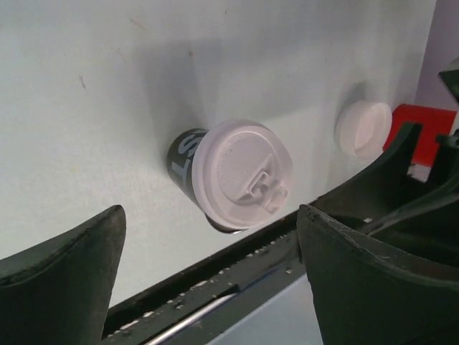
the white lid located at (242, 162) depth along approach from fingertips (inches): 3
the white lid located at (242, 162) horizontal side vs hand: right
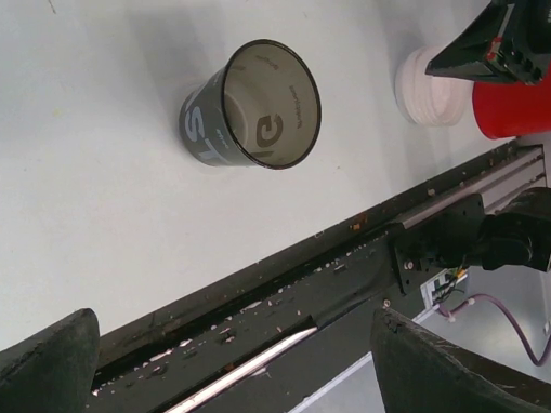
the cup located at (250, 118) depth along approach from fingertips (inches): 10
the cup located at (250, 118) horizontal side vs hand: right
